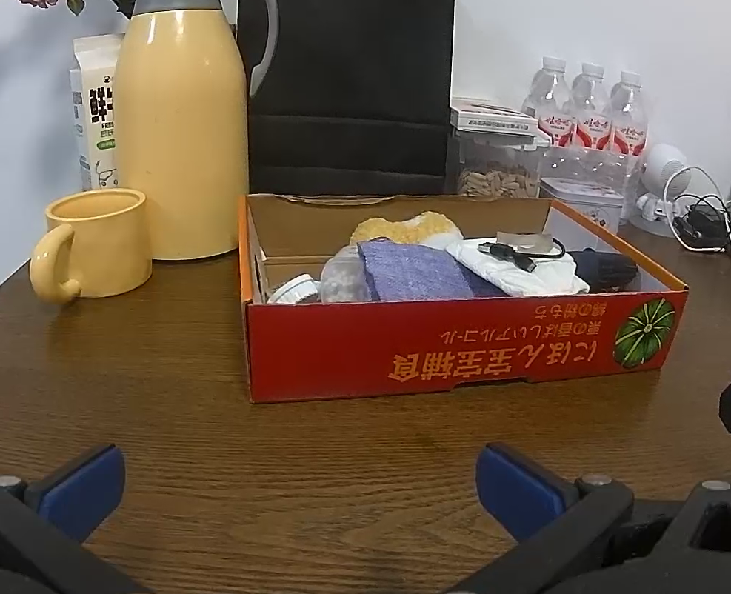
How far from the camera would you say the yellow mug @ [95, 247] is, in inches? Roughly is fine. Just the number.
17

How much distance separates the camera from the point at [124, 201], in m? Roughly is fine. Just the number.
0.49

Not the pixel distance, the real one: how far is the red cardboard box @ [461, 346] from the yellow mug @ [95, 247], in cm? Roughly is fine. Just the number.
31

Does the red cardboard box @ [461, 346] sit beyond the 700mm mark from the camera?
no

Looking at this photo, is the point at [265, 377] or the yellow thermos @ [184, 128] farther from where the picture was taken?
yellow thermos @ [184, 128]

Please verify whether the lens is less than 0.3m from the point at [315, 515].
yes

